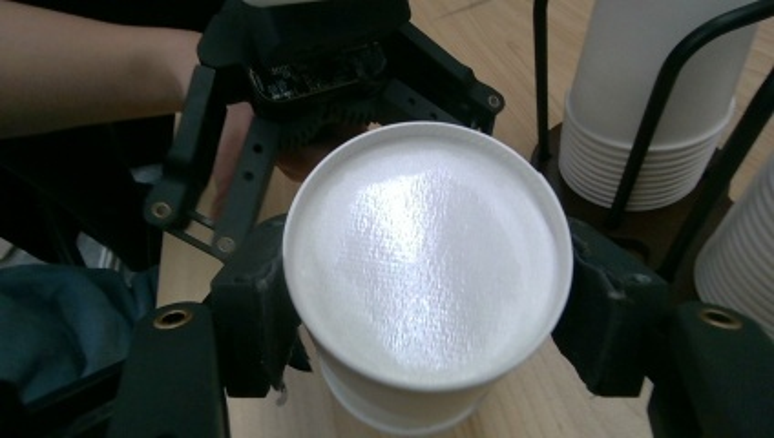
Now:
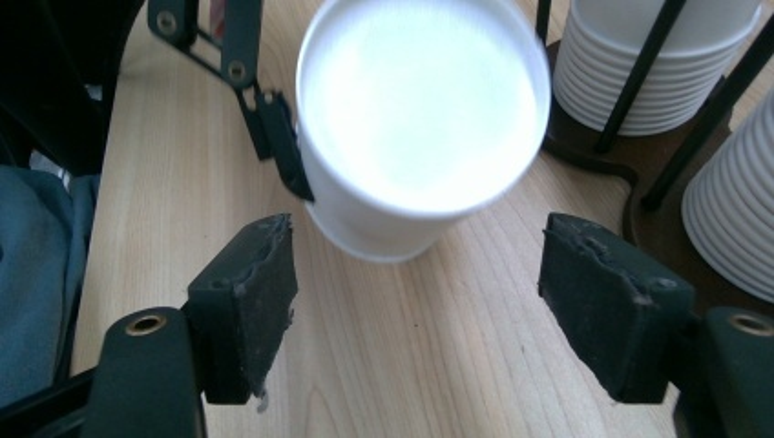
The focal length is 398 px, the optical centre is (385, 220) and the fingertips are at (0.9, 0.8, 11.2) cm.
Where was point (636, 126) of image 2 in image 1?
[640, 203]
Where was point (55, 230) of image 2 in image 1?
[124, 328]
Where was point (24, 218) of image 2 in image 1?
[100, 322]
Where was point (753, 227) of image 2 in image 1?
[757, 301]
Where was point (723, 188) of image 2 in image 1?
[731, 263]
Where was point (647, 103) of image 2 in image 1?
[647, 185]
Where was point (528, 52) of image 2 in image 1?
[533, 185]
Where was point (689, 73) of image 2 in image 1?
[681, 159]
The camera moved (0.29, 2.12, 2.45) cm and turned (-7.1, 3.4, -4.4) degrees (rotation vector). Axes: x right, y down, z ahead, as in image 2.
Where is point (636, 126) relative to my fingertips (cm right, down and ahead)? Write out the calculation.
Match in image 1: (640, 203)
Lens distortion: small
Without the rotation = (640, 203) rotated by (7.1, -3.4, 4.4) degrees = (613, 173)
Parallax in y = 173 - 126 = 47 px
Pixels from centre = 173 - 220 = -47 px
Depth = (focal length * move down - pixels from centre * move ahead) / parallax = (398 * 2.12 - (-47) * 2.45) / 47 = (843.76 - (-115.15)) / 47 = 958.91 / 47 = 20.4 cm
Right of the camera = (x - centre x) * depth / focal length = (636 - 385) * 20.4 / 398 = 12.9 cm
Down from the camera = (y - centre y) * depth / focal length = (126 - 220) * 20.4 / 398 = -4.8 cm
From the fingertips = (right, down, depth) - fingertips = (12.9, -4.8, 20.4) - (0.9, 0.8, 11.2) = (12.0, -5.6, 9.2) cm
Would closing now pinch that exact spot? no
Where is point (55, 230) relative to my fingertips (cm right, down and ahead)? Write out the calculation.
Match in image 1: (124, 328)
Lens distortion: small
Without the rotation = (124, 328) rotated by (7.1, -3.4, 4.4) degrees = (89, 259)
Parallax in x = 89 - 55 = 34 px
Pixels from centre = 89 - 385 = -296 px
Depth = (focal length * move right - pixels from centre * move ahead) / parallax = (398 * 0.29 - (-296) * 2.45) / 34 = (115.42 - (-725.2)) / 34 = 840.62 / 34 = 24.7 cm
Right of the camera ≈ -20.7 cm
Down from the camera ≈ 0.7 cm
From the fingertips = (right, down, depth) - fingertips = (-20.7, 0.7, 24.7) - (0.9, 0.8, 11.2) = (-21.6, -0.1, 13.5) cm
Would closing now pinch that exact spot? no
